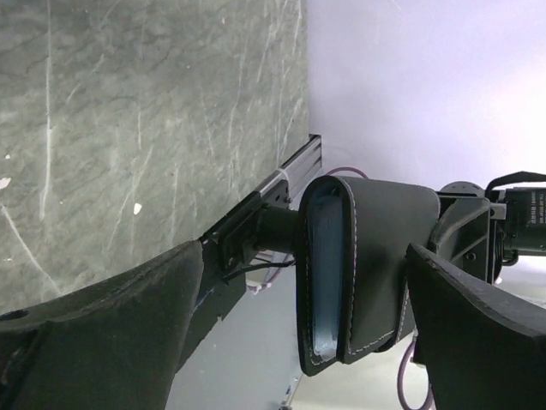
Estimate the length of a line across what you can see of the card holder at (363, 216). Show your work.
Real size ≈ 7.1 cm
Edge pixels: (350, 363), (373, 180)
Apparent size = √((373 - 350)² + (363 - 180)²) = 184 px
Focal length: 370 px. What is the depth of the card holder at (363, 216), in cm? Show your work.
Depth = focal length · real size / apparent size = 370 · 7.1 / 184 = 14.3 cm
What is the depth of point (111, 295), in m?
0.089
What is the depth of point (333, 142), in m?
0.750
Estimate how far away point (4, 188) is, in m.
0.212
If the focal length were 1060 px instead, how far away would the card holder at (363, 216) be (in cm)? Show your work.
Depth = focal length · real size / apparent size = 1060 · 7.1 / 184 = 40.9 cm
